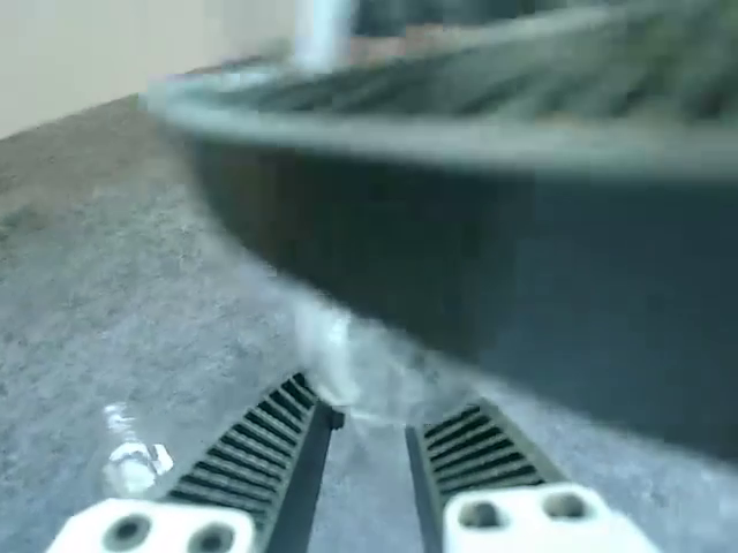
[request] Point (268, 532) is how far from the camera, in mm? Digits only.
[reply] 79
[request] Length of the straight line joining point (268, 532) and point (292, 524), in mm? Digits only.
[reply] 12
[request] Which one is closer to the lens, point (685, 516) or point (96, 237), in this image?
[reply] point (685, 516)
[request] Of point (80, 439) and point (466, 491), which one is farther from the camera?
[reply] point (80, 439)
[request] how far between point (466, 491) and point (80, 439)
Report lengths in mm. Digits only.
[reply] 215
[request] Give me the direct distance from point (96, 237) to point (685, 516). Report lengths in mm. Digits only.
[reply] 341
